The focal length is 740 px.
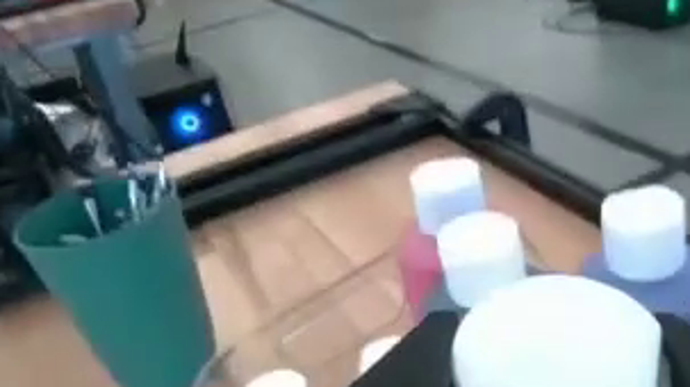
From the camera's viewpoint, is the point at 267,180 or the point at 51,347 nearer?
the point at 51,347

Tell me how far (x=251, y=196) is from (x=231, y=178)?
36mm

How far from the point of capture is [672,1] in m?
3.315

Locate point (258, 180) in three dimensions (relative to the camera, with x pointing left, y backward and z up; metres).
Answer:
(0.073, -0.693, 0.011)

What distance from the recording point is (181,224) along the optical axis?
44.6 cm

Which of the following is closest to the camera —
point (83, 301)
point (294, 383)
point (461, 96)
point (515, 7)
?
point (294, 383)

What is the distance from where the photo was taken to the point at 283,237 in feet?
2.041

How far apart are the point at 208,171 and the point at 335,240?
18.4 cm

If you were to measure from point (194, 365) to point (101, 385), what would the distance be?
0.246 ft

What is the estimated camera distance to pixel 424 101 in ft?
2.522

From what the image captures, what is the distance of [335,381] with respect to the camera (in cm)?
44.7

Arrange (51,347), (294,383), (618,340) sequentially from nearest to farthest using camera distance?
(618,340) < (294,383) < (51,347)

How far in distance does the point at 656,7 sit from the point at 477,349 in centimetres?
368.7

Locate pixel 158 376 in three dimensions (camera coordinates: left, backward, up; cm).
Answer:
(10.7, -45.9, -10.8)

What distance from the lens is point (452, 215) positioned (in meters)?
0.275

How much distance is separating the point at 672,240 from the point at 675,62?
3118 mm

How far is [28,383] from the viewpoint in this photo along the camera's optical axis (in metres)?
0.527

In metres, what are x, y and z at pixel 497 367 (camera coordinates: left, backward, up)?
(-0.018, -0.085, -0.021)

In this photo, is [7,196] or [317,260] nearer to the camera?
[317,260]

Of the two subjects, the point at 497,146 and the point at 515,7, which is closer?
the point at 497,146

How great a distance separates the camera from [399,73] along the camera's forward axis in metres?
3.603

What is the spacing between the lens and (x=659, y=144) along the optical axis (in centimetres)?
240.4

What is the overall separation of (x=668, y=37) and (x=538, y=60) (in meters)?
0.624
